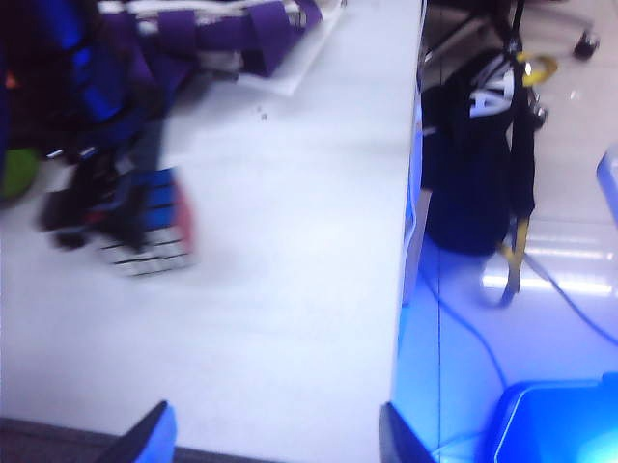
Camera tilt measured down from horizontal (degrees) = 59
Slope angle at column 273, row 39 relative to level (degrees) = 87
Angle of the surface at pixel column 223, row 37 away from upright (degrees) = 17
